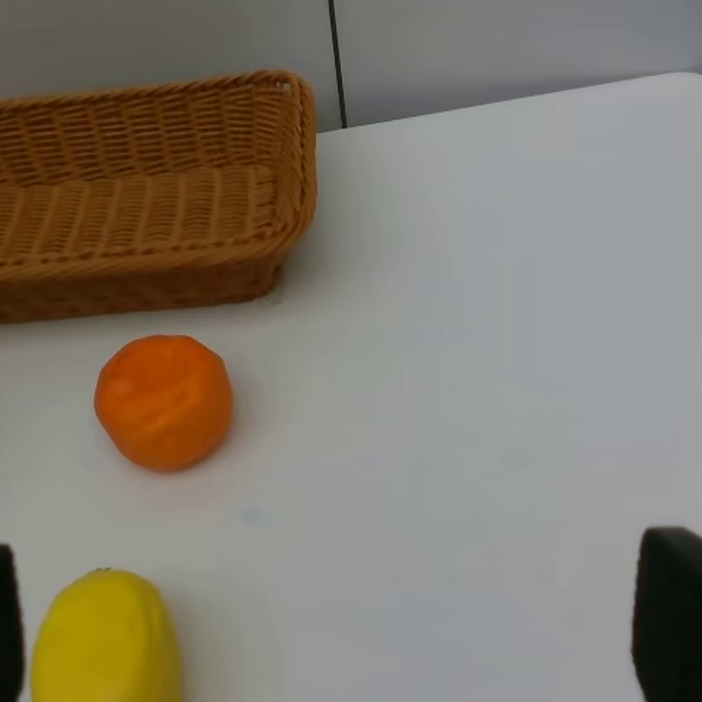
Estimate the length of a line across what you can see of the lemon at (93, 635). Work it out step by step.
Actual size ~ 5.5 cm
Opposite edges: (38, 635), (176, 635)
Size in the image = 176 - 38 = 138 px
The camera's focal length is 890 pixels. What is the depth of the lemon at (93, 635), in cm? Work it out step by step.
Depth = focal length * actual size / size in the image = 890 * 5.5 / 138 = 35.5 cm
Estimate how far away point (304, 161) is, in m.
0.538
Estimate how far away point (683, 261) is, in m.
0.549
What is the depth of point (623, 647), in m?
0.387
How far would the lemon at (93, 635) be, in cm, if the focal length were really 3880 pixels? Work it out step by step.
Depth = focal length * actual size / size in the image = 3880 * 5.5 / 138 = 154.6 cm
